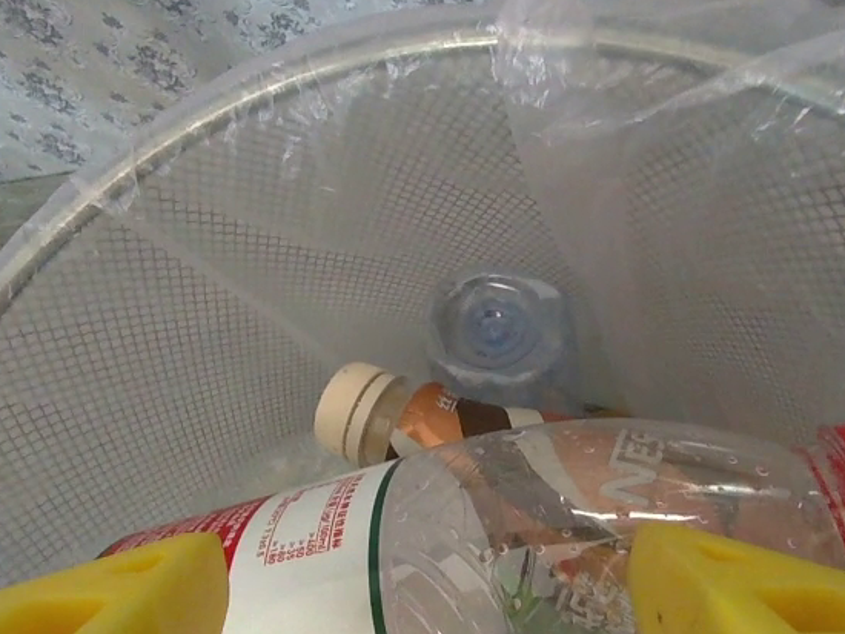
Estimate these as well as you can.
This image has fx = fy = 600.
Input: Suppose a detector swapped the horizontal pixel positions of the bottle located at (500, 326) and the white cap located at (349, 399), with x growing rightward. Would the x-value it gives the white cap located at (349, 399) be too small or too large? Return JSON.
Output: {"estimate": "too large"}
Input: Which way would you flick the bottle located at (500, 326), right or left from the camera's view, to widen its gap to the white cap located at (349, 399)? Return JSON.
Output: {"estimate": "right"}
